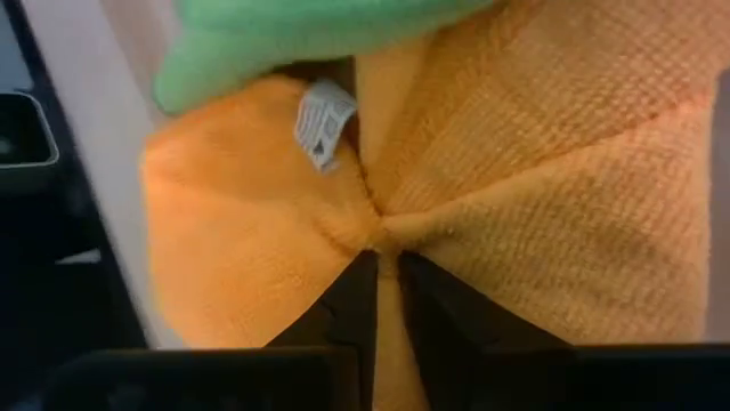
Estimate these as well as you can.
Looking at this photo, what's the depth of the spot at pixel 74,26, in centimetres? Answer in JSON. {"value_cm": 18.4}
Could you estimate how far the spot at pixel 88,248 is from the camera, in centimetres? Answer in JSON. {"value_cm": 20.4}
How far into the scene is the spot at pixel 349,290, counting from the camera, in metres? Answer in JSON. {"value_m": 0.079}
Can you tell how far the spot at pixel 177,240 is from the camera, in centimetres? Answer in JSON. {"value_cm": 14.3}
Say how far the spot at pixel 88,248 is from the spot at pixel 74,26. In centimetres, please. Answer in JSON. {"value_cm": 11.5}
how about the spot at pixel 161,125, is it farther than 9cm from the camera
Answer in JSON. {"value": true}
